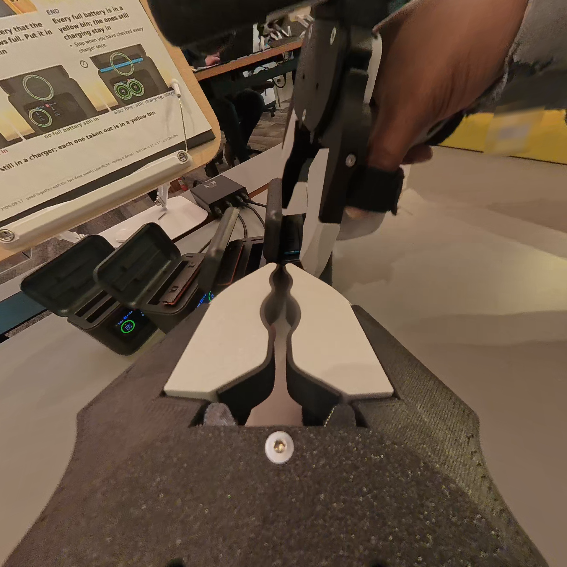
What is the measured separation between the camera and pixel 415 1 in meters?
0.116

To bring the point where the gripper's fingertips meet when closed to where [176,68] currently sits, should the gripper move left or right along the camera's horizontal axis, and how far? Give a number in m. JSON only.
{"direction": "left", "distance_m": 0.131}

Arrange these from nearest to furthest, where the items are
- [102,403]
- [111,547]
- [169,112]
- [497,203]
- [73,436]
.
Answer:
[111,547], [102,403], [73,436], [497,203], [169,112]

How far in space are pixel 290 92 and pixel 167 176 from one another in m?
5.687

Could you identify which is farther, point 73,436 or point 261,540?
point 73,436

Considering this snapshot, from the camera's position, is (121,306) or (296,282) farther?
(121,306)

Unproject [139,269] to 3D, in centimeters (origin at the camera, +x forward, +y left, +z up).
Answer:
(21.4, 13.0, 1.2)

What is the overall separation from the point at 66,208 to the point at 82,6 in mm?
211

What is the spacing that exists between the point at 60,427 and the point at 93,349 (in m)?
0.073

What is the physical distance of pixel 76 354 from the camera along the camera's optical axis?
248 mm

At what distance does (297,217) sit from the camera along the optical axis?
225 millimetres

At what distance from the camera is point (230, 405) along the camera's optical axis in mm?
66

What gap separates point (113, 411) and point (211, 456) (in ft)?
0.096

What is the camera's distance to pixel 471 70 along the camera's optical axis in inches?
4.55

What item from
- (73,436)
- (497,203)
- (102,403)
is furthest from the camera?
(497,203)

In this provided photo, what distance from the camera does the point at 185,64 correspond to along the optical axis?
0.299m

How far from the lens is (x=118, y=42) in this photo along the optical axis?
0.868 ft

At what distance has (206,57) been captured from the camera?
1.756 metres

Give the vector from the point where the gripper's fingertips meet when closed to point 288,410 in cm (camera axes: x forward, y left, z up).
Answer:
(2.5, -0.5, -9.9)

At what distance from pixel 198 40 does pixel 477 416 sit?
0.246m

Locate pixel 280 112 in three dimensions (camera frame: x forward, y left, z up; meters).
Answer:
(4.145, 0.054, 2.977)

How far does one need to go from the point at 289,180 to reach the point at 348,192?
101 millimetres

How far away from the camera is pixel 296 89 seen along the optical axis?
0.167 metres

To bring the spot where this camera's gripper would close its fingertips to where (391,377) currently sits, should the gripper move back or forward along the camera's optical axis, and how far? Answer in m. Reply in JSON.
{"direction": "back", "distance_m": 0.076}

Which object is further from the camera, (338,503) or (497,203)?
(497,203)

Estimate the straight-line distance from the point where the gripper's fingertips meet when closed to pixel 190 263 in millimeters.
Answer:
120

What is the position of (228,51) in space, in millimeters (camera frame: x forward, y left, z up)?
(1677, 390, 1633)
